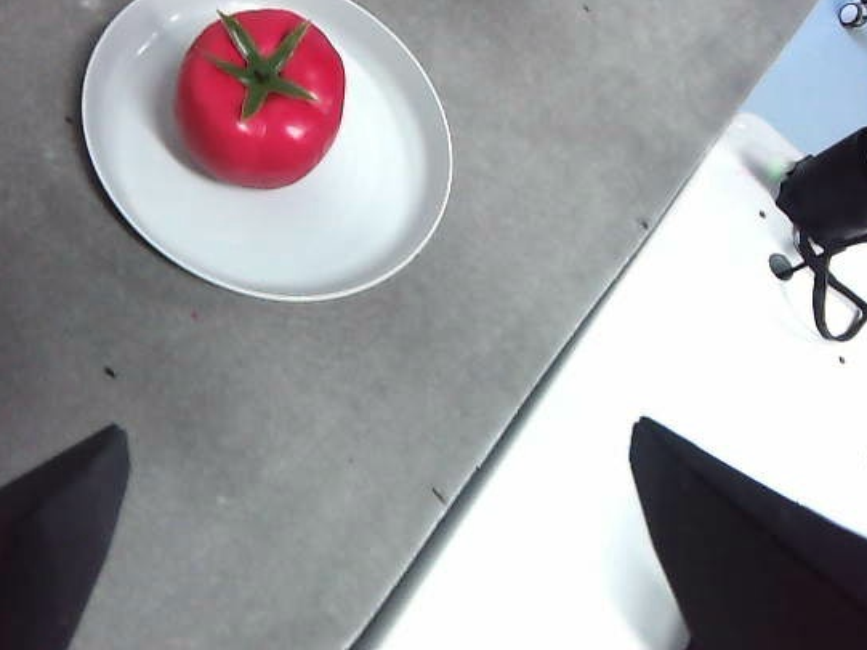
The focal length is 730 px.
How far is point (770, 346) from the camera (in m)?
0.458
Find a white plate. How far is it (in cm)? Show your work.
Location: (322, 237)
Edge pixels: (95, 48), (437, 219)
Size in pixels = √((437 - 95)² + (219 - 48)²) = 382 px
Physical size ≈ 18.9 cm
Distance from the camera = focal length × physical size / size in pixels = 730 × 18.9 / 382 = 36.1 cm
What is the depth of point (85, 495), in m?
0.106
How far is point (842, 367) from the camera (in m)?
0.474
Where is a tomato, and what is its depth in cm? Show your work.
Location: (262, 77)
Edge pixels: (250, 186), (269, 10)
Size in pixels = √((269 - 250)² + (186 - 10)²) = 177 px
Physical size ≈ 8.4 cm
Distance from the camera = focal length × physical size / size in pixels = 730 × 8.4 / 177 = 34.6 cm
